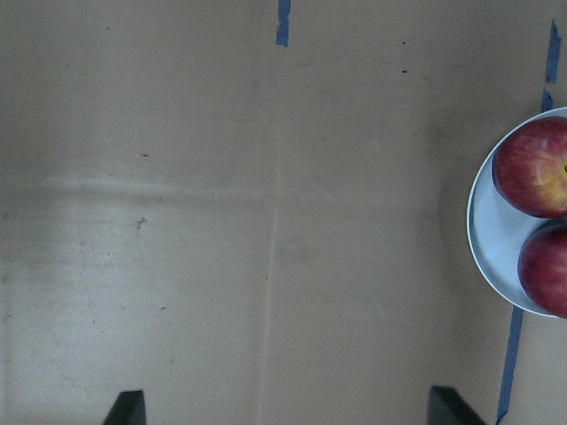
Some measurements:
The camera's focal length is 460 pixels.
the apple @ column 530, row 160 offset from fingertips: 0.196 m right, 0.093 m up, 0.198 m forward
